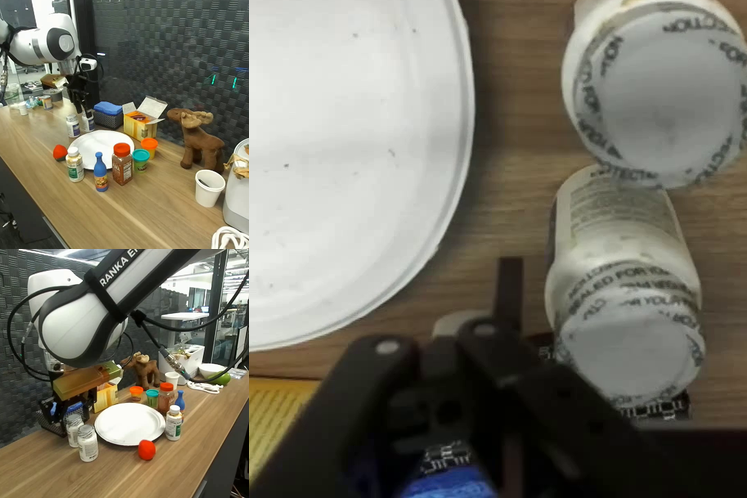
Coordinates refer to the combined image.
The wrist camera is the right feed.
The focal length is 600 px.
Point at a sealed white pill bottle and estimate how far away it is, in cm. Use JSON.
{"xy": [625, 289], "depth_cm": 15.0}
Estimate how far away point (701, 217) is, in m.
0.234
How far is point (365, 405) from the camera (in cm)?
9.7
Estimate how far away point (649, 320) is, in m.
0.152
